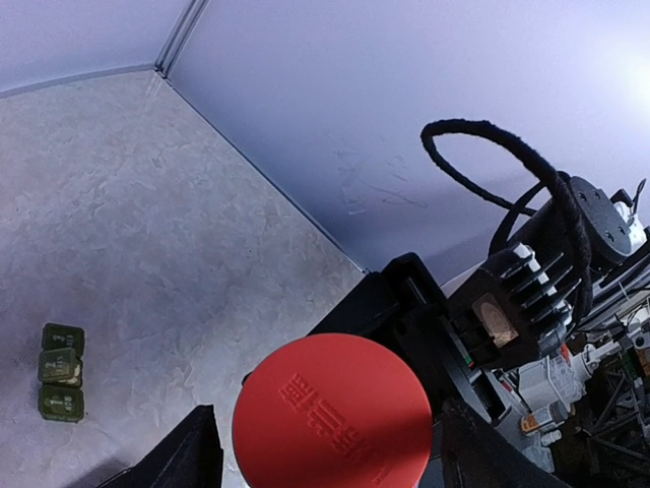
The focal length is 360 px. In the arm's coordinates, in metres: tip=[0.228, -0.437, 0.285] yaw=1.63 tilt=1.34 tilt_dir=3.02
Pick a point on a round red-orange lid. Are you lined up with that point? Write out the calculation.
Round red-orange lid: at (332, 411)
Where the gripper would land if it went straight down: (330, 422)
Gap right in the image ~ -0.010 m
Gap up in the image ~ -0.003 m
Image right, in the arm's axes = (cos(yaw), sin(yaw)) = (cos(1.63), sin(1.63)) = (-0.059, 0.998)
Image up, in the arm's axes = (-sin(yaw), cos(yaw)) = (-0.998, -0.059)
Move = gap right * image right + gap up * image up = -0.010 * (-0.059, 0.998) + (-0.003) * (-0.998, -0.059) = (0.004, -0.010) m
Target = tip + move = (0.228, -0.437) + (0.004, -0.010) = (0.232, -0.447) m
Length of the move = sqrt(0.004**2 + (-0.010)**2) = 0.011 m
Lined up (within 0.02 m)? 0.011 < 0.02, so yes
